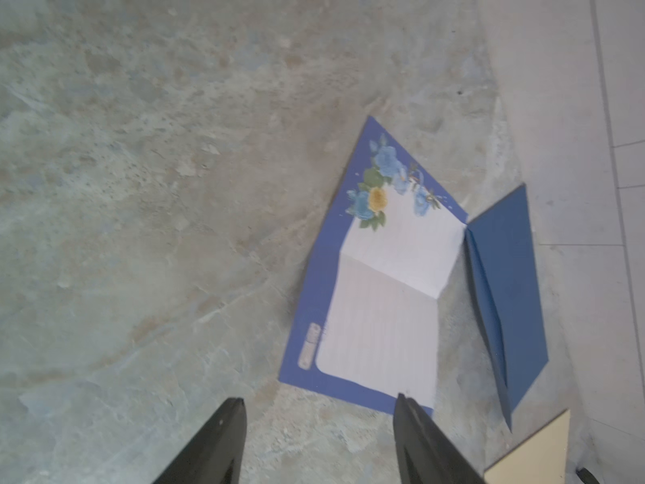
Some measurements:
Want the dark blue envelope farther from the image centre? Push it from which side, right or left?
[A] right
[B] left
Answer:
[B]
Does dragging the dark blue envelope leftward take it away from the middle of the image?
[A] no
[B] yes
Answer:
[A]
